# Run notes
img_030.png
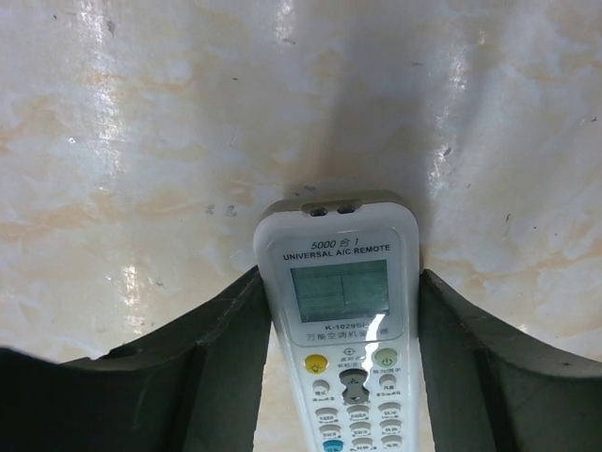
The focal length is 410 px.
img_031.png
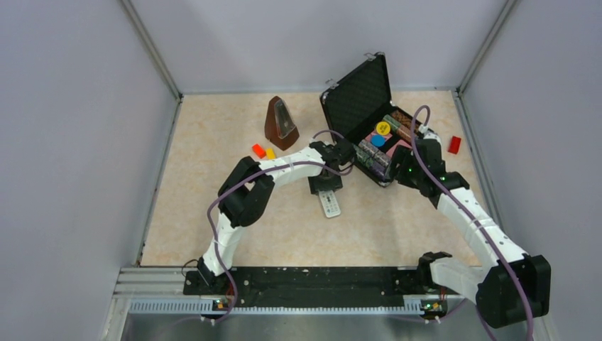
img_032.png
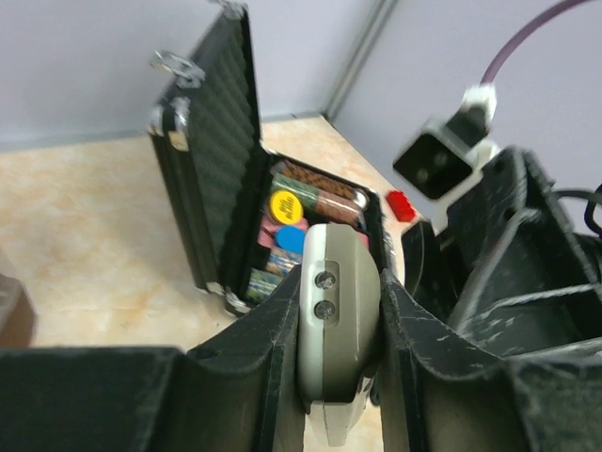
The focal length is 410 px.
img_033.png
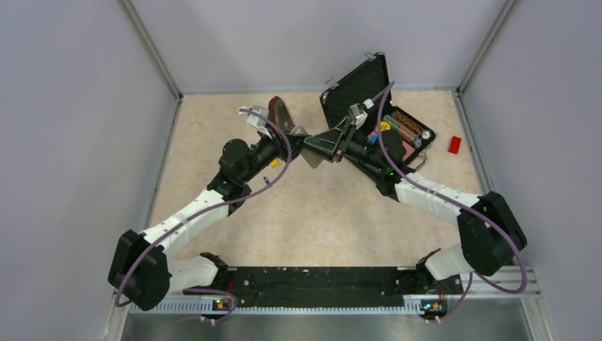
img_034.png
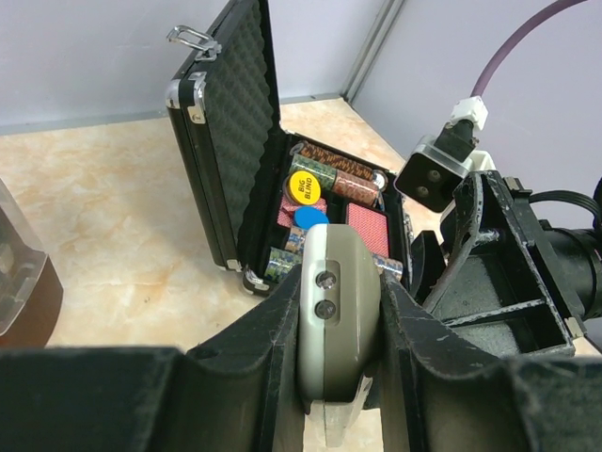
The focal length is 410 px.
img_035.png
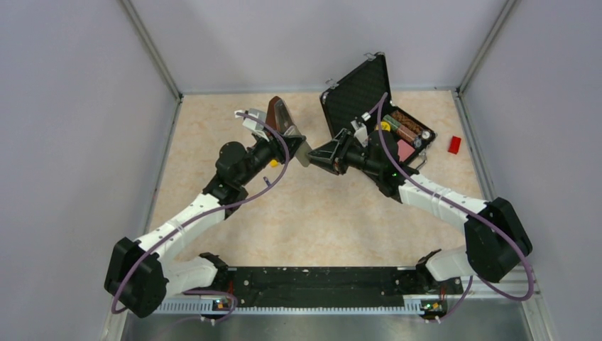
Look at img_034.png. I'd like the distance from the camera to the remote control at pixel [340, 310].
Approx. 10.1 cm
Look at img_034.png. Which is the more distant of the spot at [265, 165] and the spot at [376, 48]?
The spot at [376, 48]
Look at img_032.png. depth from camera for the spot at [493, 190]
Approx. 19.3 cm
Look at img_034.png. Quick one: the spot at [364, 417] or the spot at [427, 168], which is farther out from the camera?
The spot at [364, 417]
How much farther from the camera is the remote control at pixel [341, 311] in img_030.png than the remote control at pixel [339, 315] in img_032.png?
3.0 cm
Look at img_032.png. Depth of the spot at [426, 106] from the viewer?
Approx. 78.1 cm
